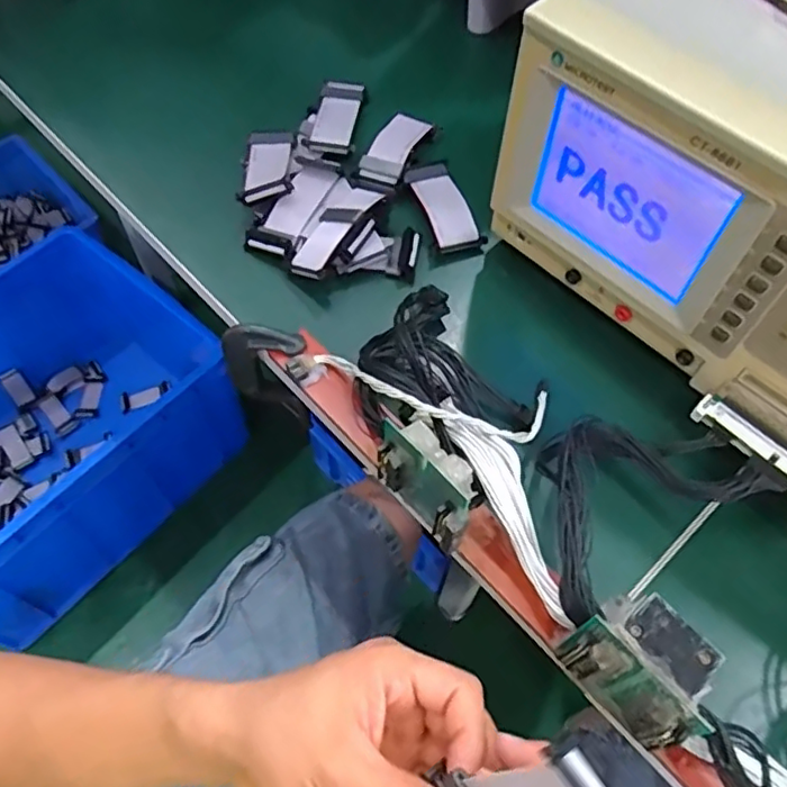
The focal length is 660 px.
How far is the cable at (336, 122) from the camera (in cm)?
56.6
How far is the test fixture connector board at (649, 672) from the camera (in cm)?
31.7
